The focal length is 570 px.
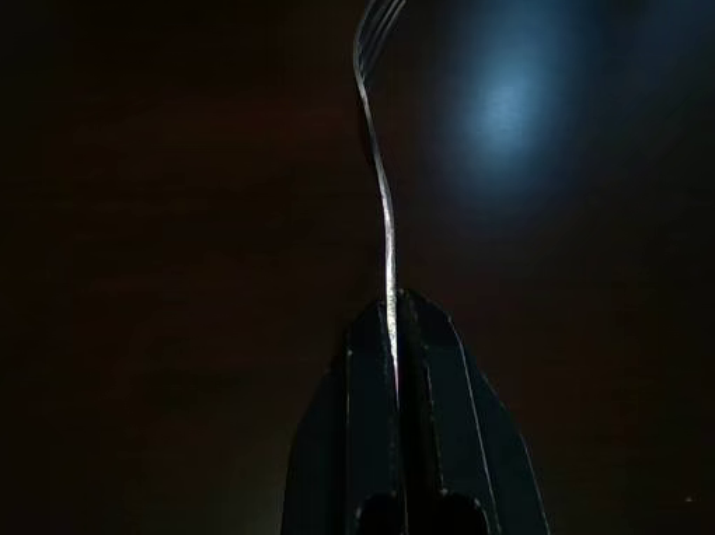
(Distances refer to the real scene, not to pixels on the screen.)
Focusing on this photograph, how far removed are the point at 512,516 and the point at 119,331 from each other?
143 mm

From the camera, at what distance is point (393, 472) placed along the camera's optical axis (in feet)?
0.230

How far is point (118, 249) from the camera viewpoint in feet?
0.644

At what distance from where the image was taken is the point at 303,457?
7.3cm

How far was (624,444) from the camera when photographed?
0.494ft

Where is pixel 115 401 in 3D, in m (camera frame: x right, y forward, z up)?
(-0.068, 0.162, -0.038)

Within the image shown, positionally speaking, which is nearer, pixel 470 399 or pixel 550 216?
pixel 470 399

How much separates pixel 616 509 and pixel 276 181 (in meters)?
0.148

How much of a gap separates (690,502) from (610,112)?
160 millimetres

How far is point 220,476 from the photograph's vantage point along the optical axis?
0.150 meters

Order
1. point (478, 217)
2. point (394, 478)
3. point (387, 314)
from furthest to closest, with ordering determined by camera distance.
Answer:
point (478, 217)
point (387, 314)
point (394, 478)

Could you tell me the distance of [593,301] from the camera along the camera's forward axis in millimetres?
177

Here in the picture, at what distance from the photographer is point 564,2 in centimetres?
31.0

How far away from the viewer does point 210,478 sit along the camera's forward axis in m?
0.150

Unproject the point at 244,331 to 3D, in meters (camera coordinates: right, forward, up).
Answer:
(-0.034, 0.175, -0.019)

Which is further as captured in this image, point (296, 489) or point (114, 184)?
point (114, 184)

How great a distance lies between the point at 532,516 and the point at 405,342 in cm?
3.4

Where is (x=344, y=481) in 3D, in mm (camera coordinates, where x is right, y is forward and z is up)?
(-1, 69, -25)

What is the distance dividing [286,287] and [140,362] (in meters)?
0.049

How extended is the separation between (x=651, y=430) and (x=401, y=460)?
0.360 ft

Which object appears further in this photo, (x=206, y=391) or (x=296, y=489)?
(x=206, y=391)

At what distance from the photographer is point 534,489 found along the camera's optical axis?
0.070m

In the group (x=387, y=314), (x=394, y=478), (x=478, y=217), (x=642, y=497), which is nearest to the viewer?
(x=394, y=478)
